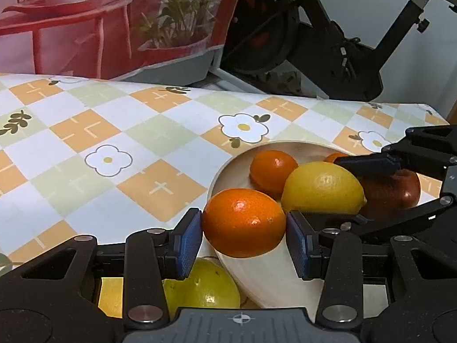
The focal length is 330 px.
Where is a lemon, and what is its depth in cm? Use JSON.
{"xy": [318, 187], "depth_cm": 23.7}
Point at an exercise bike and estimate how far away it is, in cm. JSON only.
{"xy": [267, 34], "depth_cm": 130.2}
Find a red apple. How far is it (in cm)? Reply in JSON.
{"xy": [392, 194], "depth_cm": 24.7}
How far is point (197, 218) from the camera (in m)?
0.135
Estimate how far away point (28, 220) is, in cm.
20.8
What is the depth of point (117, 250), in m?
0.095
